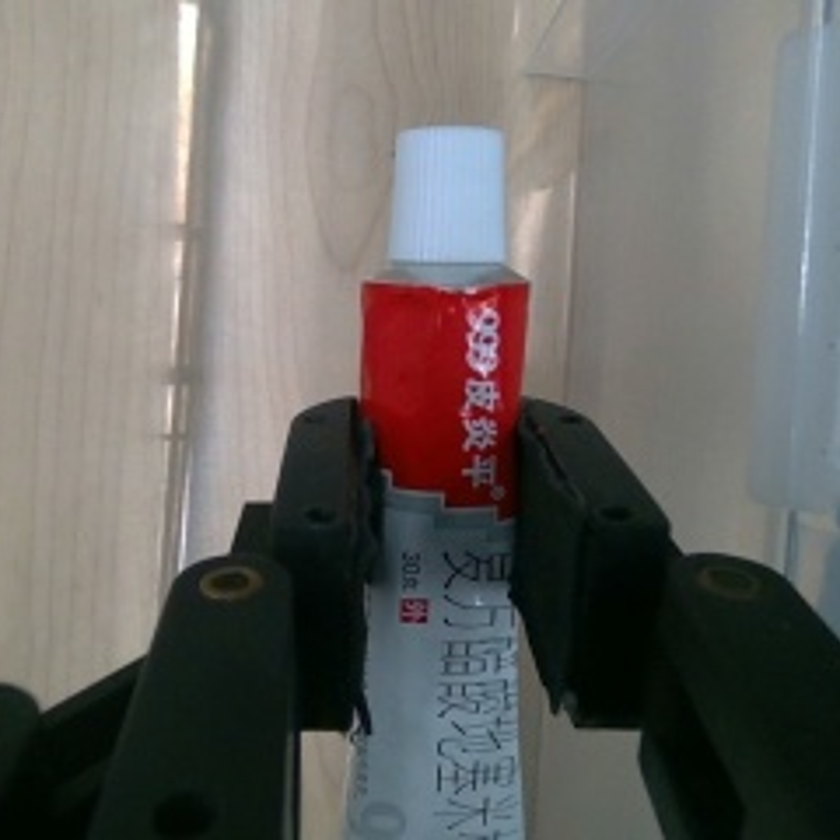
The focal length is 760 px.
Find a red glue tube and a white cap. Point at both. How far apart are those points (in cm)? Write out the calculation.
Red glue tube: at (435, 761), depth ≈ 10.0 cm
White cap: at (453, 155), depth ≈ 9.7 cm
Difference in the image plane ≈ 7.9 cm
Depth difference = 10.0 − 9.7 = 0.3 cm
Straight-line distance = √(difference in the image plane² + depth difference²) = √(7.9² + 0.3²) = 7.9 cm
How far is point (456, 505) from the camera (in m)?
0.096
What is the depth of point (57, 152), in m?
0.182
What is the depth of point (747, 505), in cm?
19.0
